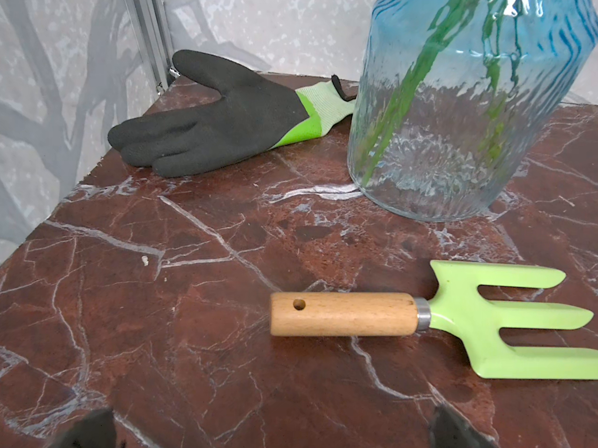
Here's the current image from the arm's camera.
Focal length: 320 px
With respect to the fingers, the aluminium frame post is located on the left.
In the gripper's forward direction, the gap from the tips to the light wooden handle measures 3 in.
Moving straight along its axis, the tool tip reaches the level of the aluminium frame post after 15 in.
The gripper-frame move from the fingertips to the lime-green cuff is 1 in right, 2 in up and 10 in forward.
